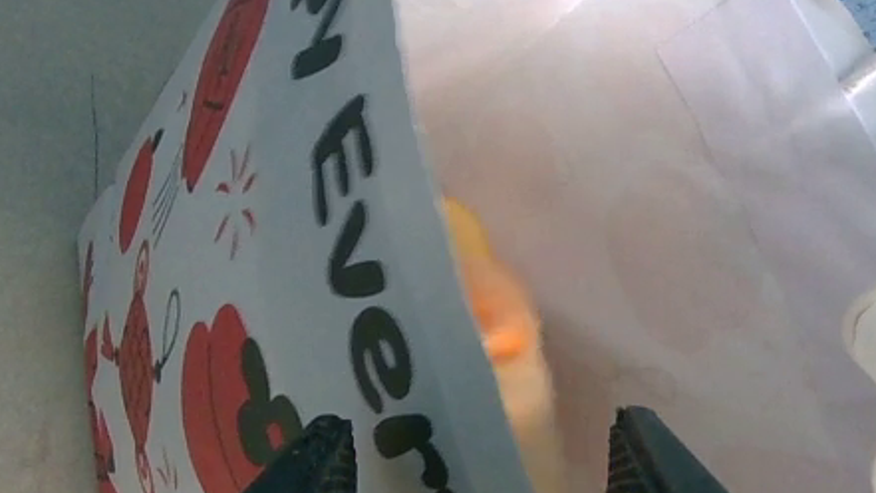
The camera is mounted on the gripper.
Work out how far the bag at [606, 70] is from the camera's viewpoint.
Answer:
244 millimeters
How far should the hand move laterally to line up with the bag?
Answer:
39 millimeters right
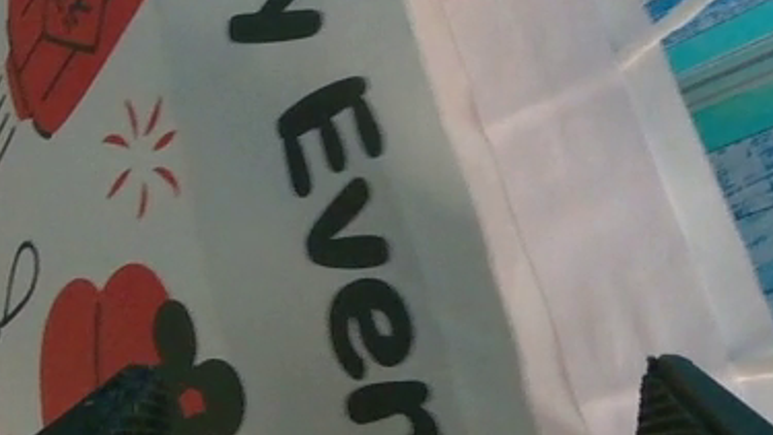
Work out how far the bag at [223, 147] is from the camera's viewpoint.
Answer:
126 millimeters
How far should the hand move laterally to line up with the bag?
Answer:
28 millimeters left
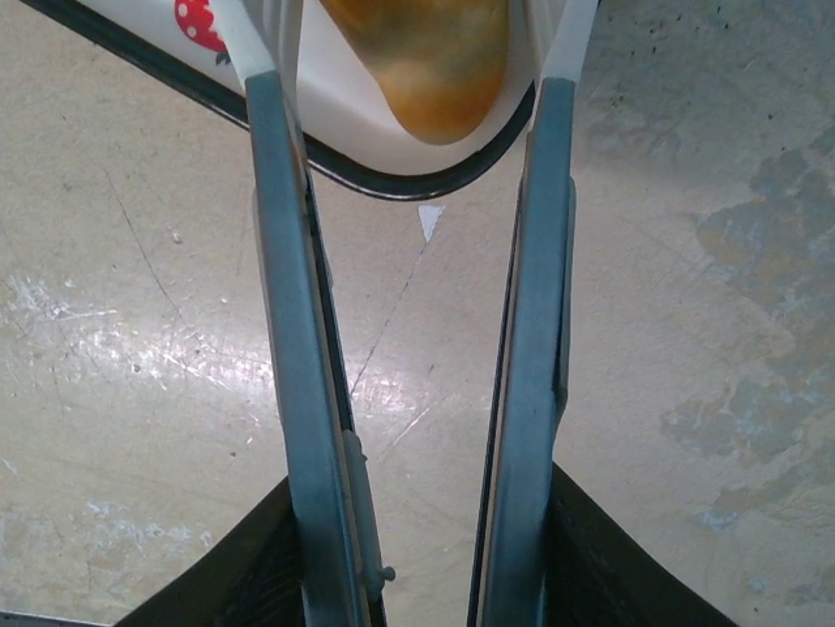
Work out how far the croissant is from the camera's viewpoint.
Answer:
145 millimeters
How far should the hand move laterally to line up with the croissant?
Answer:
2 millimeters right
